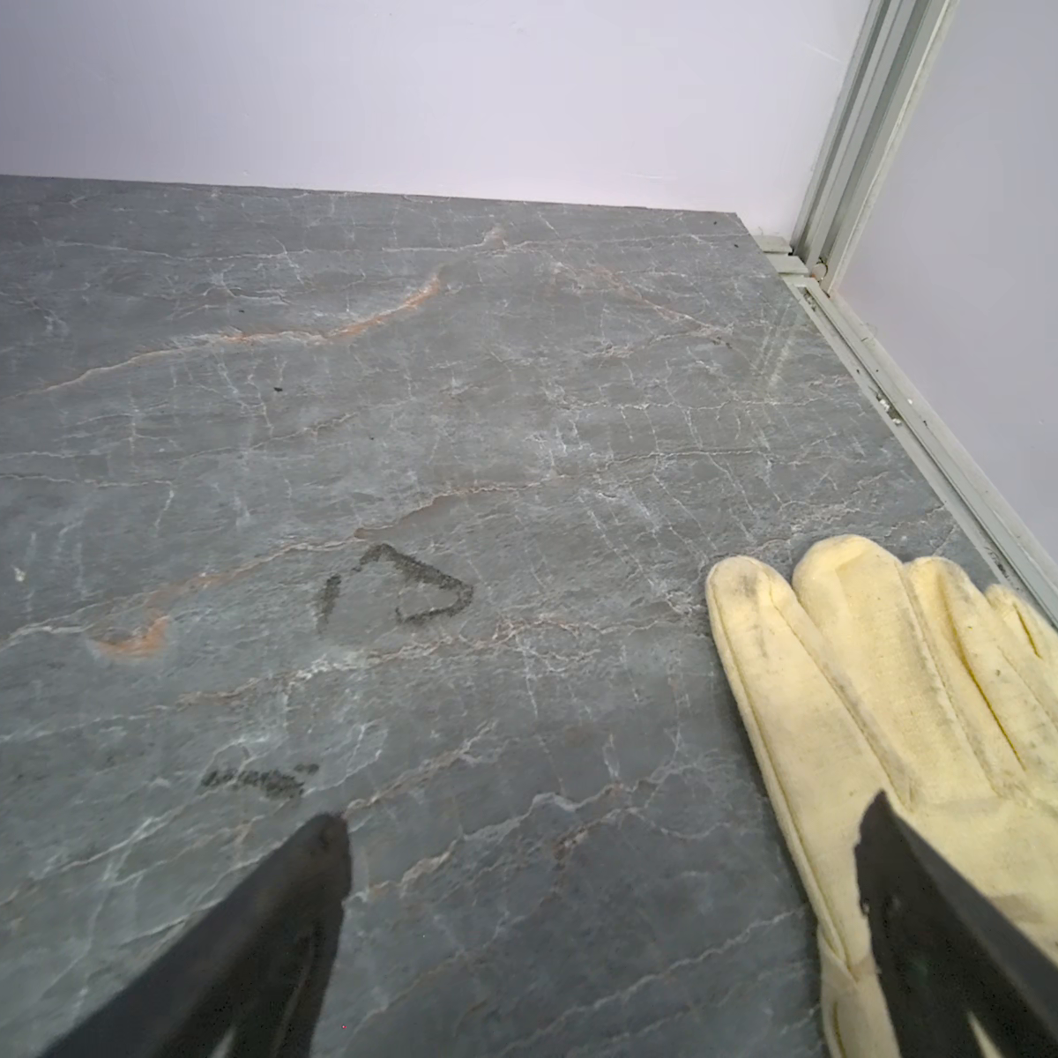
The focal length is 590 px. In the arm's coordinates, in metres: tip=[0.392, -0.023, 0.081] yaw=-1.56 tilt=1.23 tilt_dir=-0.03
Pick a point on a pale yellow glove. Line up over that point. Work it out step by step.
Pale yellow glove: at (907, 685)
Where the gripper would land: (569, 942)
Error right in the picture ≈ 0.105 m
Error up in the picture ≈ 0.063 m
Picture right, in the arm's axes = (cos(yaw), sin(yaw)) = (cos(-1.56), sin(-1.56)) = (0.011, -1.000)
Picture up, in the arm's axes = (-sin(yaw), cos(yaw)) = (1.000, 0.011)
Move = error right · picture right + error up · picture up = 0.105 · (0.011, -1.000) + 0.063 · (1.000, 0.011) = (0.064, -0.104) m
New position = tip + move = (0.392, -0.023) + (0.064, -0.104) = (0.456, -0.127) m
Length of the move = √(0.064² + (-0.104)²) = 0.122 m
Lined up before the move (within 0.02 m)? 0.122 ≥ 0.02, so no
